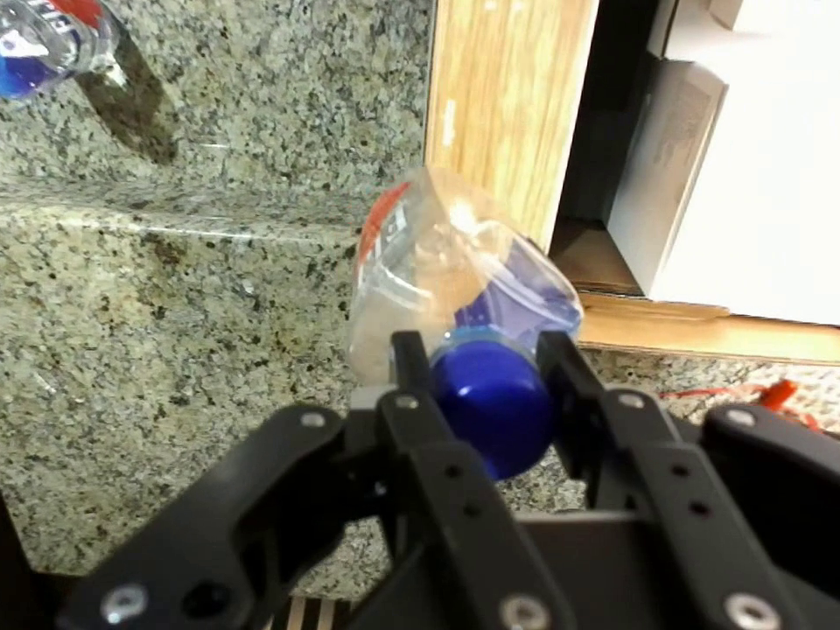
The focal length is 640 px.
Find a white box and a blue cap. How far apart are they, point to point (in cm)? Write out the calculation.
White box: at (768, 224), depth ≈ 38.9 cm
Blue cap: at (492, 395), depth ≈ 14.6 cm
Difference in the image plane ≈ 22.6 cm
Depth difference = 38.9 - 14.6 = 24.3 cm
Distance = √(difference in the image plane² + depth difference²) = √(22.6² + 24.3²) = 33.2 cm
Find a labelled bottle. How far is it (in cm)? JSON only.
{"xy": [25, 42], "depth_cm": 45.8}
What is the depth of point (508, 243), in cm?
20.3
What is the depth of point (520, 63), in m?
0.403
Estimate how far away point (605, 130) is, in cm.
49.1
